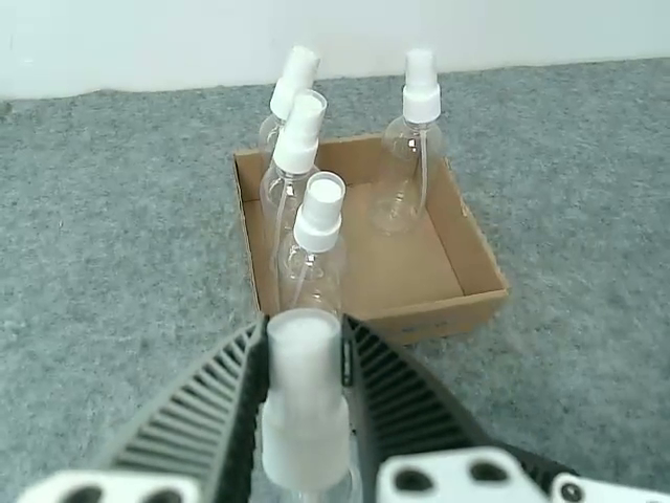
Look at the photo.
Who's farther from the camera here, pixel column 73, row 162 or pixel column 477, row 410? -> pixel column 73, row 162
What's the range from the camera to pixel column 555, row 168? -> approximately 39.6 cm
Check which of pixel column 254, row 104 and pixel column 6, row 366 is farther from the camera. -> pixel column 254, row 104
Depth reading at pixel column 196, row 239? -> approximately 33.5 cm
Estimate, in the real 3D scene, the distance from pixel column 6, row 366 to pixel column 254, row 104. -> approximately 26.5 cm
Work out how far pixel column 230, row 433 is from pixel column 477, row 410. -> approximately 23.0 cm
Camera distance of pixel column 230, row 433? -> approximately 8.5 cm
